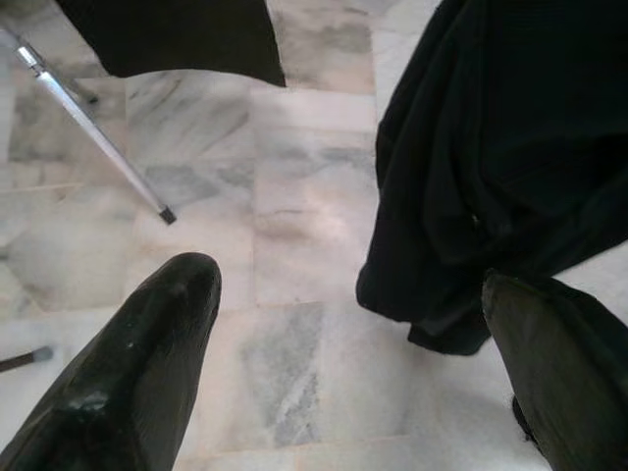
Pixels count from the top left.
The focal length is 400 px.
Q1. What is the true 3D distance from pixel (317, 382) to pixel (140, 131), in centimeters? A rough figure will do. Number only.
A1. 73

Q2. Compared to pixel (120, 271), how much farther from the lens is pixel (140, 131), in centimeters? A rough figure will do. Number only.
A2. 15

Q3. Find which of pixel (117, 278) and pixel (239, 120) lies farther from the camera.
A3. pixel (239, 120)

